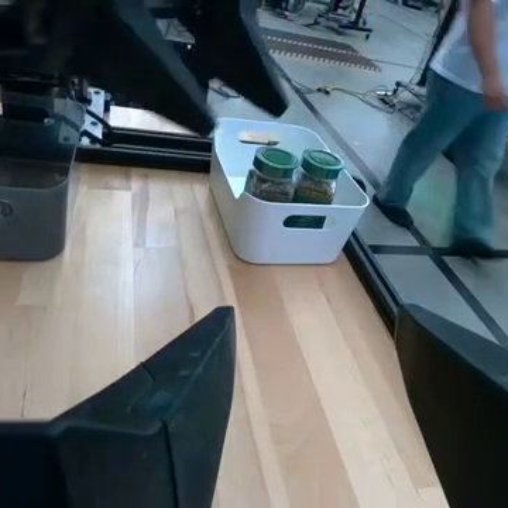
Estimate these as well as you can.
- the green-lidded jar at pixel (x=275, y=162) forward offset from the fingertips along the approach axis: 0.347 m
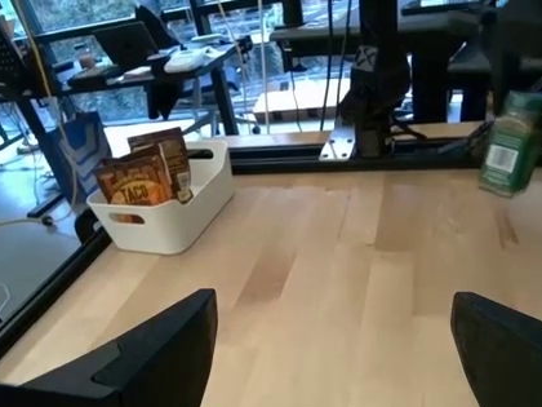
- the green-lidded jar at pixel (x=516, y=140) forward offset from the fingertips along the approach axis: 0.347 m
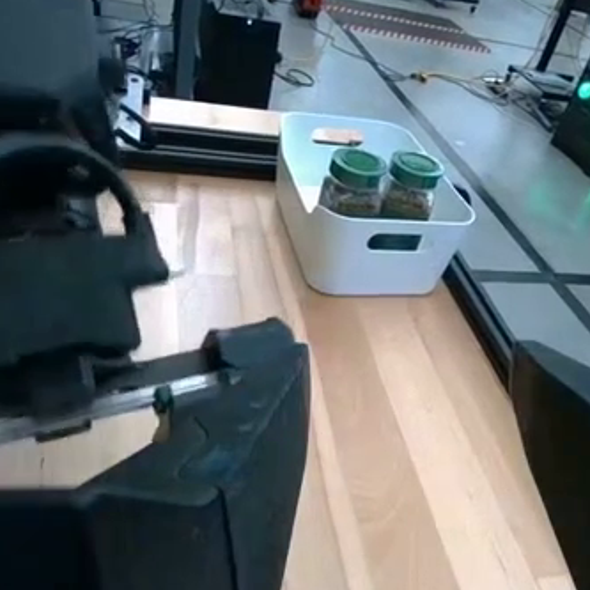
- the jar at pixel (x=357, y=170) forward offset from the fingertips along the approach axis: 0.344 m
